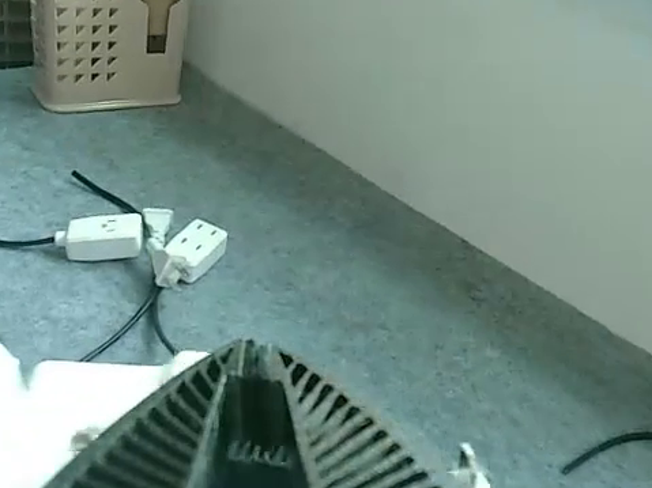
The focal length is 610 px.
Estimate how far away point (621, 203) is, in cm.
54.3
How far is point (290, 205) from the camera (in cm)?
65.4
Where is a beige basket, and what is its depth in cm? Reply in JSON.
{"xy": [110, 10], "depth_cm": 72.9}
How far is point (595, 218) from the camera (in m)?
0.562
